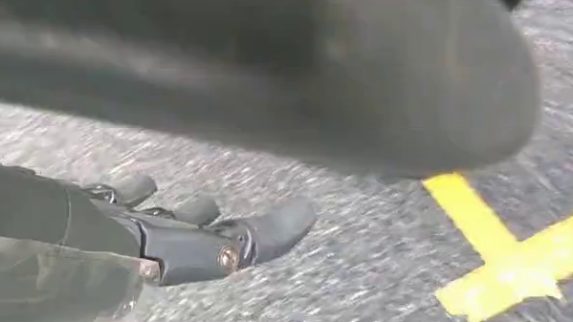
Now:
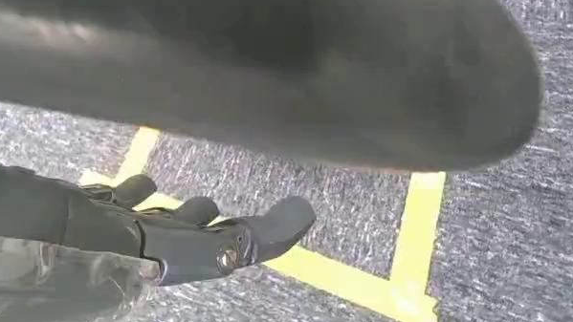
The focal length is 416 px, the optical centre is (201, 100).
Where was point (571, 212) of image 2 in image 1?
out of view
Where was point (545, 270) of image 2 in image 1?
out of view
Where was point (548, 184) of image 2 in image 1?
out of view
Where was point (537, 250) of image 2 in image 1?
out of view
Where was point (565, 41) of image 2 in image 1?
out of view
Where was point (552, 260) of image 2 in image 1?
out of view
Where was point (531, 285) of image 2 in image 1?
out of view
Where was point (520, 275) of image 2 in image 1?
out of view
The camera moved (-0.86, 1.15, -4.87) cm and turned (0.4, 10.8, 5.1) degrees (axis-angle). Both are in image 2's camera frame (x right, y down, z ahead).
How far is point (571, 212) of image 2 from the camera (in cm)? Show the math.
Same point in image 1: out of view, so can't triangulate
Depth ~ 21.3 cm
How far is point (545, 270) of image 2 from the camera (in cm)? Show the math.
Same point in image 1: out of view, so can't triangulate
Depth ~ 20.7 cm
